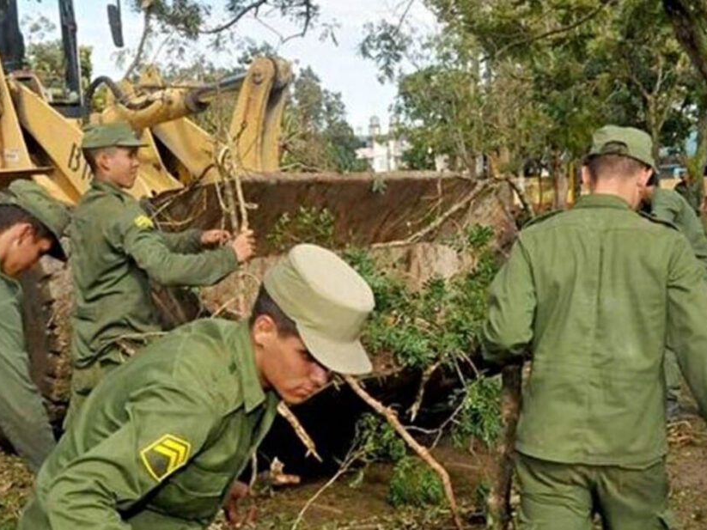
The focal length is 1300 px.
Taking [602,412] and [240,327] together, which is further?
[602,412]

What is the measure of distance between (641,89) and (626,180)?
26.6 meters

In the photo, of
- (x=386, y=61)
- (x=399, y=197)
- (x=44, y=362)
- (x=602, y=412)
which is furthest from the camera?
(x=386, y=61)

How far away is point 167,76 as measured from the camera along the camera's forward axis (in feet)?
32.2

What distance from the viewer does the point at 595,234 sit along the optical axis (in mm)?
3955

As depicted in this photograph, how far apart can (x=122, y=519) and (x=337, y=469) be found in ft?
14.0

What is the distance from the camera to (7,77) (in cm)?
807

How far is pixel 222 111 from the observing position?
801 centimetres

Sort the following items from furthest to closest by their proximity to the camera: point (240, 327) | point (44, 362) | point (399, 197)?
point (399, 197)
point (44, 362)
point (240, 327)

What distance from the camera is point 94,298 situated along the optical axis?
18.5 ft

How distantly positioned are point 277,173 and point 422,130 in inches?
1138

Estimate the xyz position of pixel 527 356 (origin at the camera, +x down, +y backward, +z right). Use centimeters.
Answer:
(30, -423, 56)

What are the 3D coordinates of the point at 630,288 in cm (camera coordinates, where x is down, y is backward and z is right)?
(7, -392, 83)

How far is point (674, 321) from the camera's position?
393cm

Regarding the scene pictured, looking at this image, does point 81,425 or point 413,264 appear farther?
point 413,264

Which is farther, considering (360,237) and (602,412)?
(360,237)

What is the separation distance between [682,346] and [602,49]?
866 inches

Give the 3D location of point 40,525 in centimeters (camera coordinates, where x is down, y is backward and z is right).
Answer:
(51, -253, -61)

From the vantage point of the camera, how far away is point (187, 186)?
21.2 ft

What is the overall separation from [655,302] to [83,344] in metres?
2.73

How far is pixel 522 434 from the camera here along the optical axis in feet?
13.3

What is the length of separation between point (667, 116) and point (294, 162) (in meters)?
25.2

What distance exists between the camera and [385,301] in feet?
19.2
